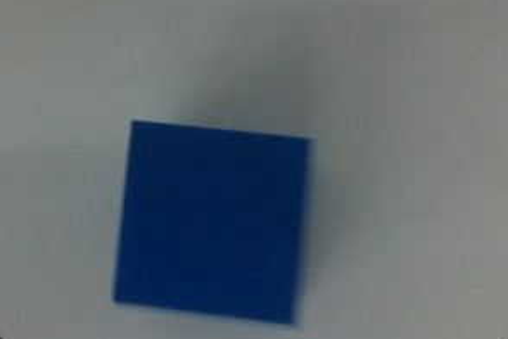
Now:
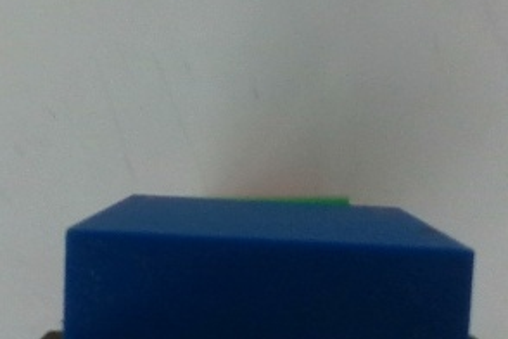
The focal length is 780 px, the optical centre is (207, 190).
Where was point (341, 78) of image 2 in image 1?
out of view
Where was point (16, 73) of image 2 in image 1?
out of view
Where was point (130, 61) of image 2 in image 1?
out of view
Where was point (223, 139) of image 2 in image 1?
out of view
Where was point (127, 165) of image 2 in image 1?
out of view
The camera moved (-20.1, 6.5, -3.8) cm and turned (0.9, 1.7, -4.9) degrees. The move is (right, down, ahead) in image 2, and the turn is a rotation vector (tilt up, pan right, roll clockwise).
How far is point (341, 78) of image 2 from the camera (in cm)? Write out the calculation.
Same point in image 1: out of view, so can't triangulate
Depth by eye ≈ 30.1 cm
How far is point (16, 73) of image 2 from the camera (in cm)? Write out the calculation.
Same point in image 1: out of view, so can't triangulate
Depth by eye ≈ 30.2 cm
